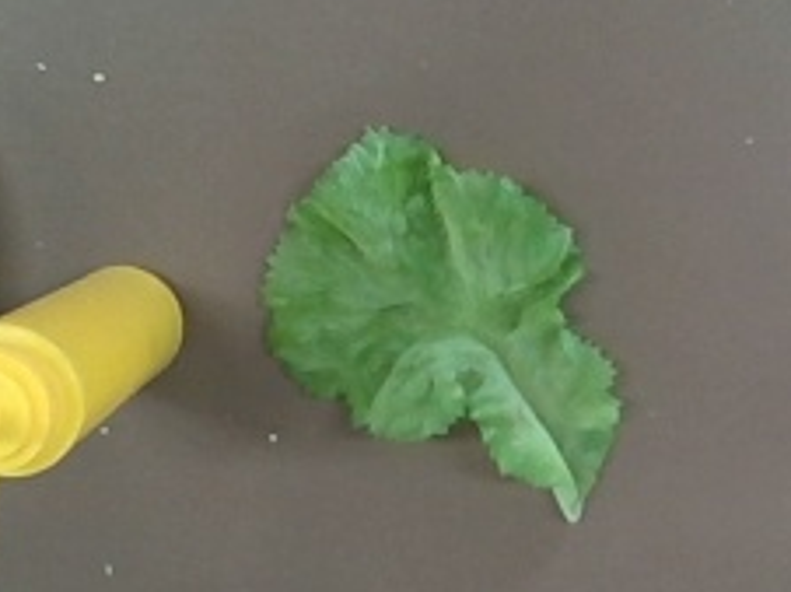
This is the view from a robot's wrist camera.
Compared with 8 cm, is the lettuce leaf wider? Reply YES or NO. YES
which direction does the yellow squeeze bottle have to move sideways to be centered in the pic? right
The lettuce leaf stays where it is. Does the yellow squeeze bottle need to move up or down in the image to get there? up
